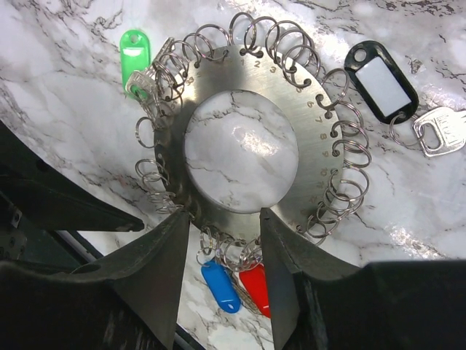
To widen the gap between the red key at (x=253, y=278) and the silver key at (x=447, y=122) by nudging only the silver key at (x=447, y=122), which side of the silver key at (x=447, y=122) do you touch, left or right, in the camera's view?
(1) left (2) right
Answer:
(1)
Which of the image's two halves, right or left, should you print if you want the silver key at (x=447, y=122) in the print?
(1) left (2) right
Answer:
(2)
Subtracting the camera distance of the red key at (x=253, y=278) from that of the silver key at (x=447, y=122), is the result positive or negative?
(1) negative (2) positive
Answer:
(1)
